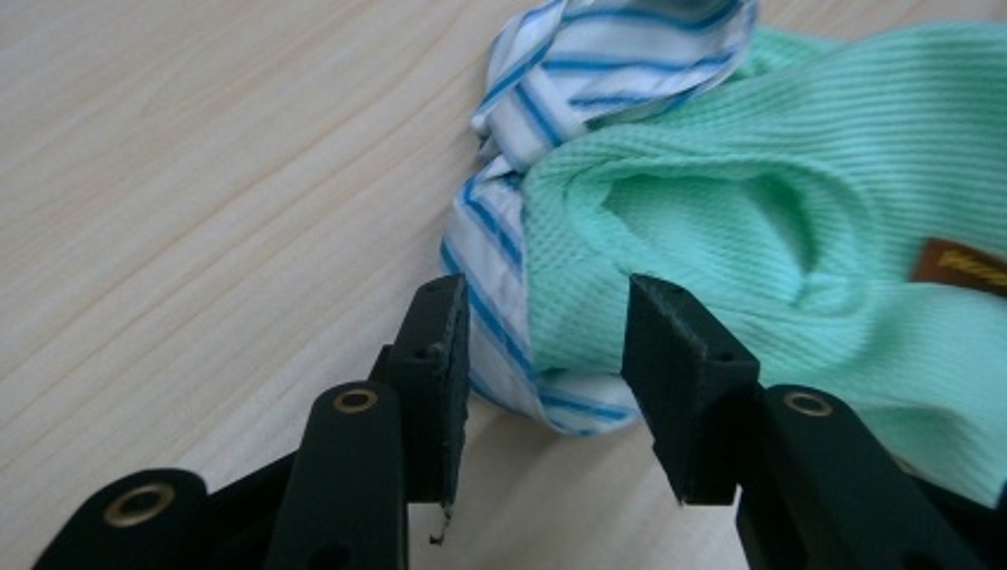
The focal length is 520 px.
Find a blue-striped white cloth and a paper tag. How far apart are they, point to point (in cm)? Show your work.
Blue-striped white cloth: pixel (599, 62), depth ≈ 14.5 cm
Paper tag: pixel (953, 264), depth ≈ 13.4 cm
Gap across the image ≈ 10.8 cm
Depth gap = 14.5 - 13.4 = 1.1 cm
Total distance = sqrt(gap across the image^2 + depth gap^2) = sqrt(10.8^2 + 1.1^2) = 10.9 cm
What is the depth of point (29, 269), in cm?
14.8
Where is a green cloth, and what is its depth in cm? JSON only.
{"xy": [768, 195], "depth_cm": 13.3}
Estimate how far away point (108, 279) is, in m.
0.147
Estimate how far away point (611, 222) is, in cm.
12.9
